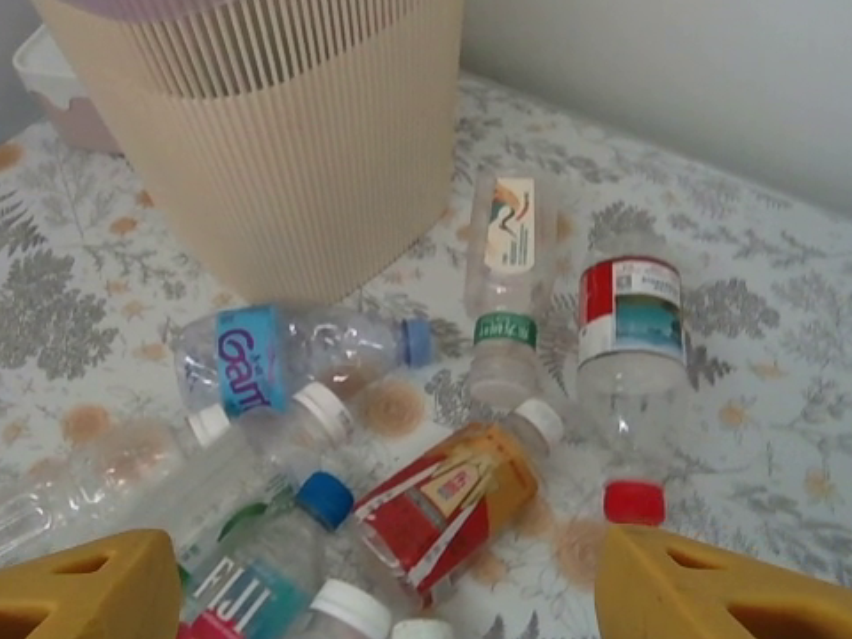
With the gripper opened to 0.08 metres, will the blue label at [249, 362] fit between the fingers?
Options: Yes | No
Yes
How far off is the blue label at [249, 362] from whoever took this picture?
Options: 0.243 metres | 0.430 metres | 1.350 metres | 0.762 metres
0.430 metres
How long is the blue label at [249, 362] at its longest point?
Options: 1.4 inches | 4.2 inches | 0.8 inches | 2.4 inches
2.4 inches
